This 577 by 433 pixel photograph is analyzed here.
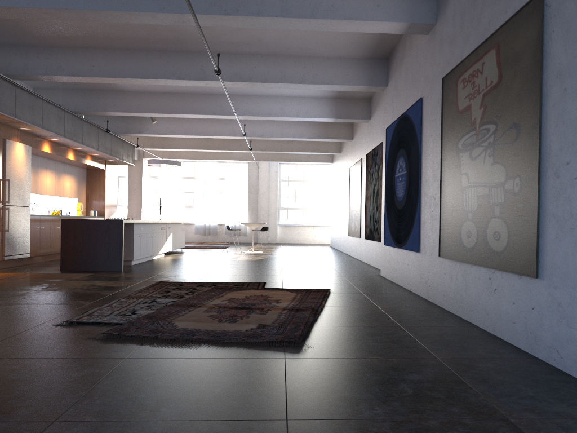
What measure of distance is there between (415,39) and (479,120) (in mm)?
2993

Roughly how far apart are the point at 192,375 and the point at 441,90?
4.49 meters

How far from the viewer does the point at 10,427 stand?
2.29 m

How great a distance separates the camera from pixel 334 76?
9.05m

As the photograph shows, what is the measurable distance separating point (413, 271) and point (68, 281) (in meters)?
5.21

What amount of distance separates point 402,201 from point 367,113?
4836mm

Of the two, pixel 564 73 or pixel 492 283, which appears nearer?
pixel 564 73

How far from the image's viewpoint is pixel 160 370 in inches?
126

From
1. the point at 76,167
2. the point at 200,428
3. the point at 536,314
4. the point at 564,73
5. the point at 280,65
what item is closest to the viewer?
the point at 200,428

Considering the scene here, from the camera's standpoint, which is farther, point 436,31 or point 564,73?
point 436,31

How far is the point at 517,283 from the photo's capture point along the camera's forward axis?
3992 mm

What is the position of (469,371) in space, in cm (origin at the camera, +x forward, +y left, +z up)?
(329, -105, -95)

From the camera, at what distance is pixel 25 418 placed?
2.39 metres

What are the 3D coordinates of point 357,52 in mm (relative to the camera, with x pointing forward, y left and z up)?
(8744, -834, 3070)

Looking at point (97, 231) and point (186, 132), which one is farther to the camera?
point (186, 132)

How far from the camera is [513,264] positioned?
159 inches

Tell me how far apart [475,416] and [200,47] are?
7831 millimetres

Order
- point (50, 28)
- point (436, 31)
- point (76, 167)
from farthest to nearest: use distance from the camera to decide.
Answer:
point (76, 167) > point (50, 28) > point (436, 31)

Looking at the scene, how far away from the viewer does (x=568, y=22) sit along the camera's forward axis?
3341mm

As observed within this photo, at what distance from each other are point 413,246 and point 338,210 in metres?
11.2

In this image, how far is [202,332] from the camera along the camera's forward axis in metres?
4.20

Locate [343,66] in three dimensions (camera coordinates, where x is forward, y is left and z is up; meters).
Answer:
(9.05, -0.61, 2.92)

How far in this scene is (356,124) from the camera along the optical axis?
1418cm
